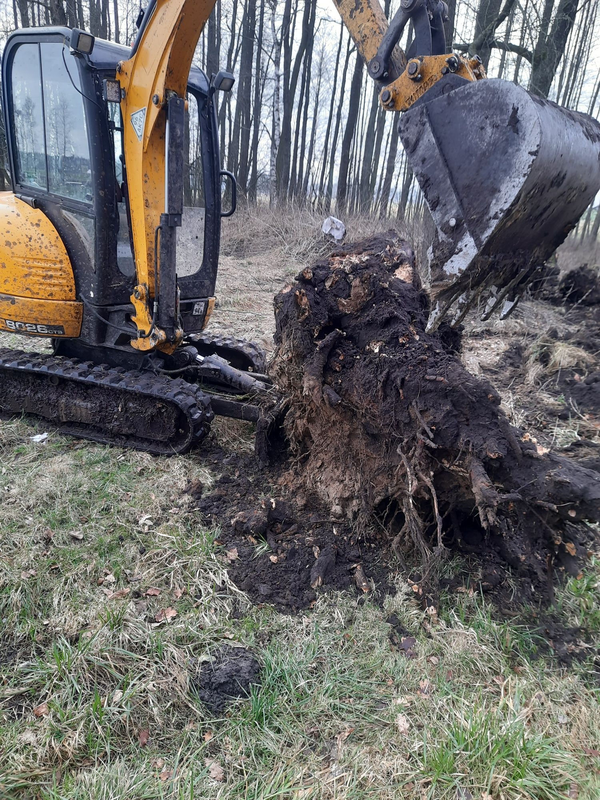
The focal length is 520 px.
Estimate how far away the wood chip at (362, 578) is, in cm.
302.9
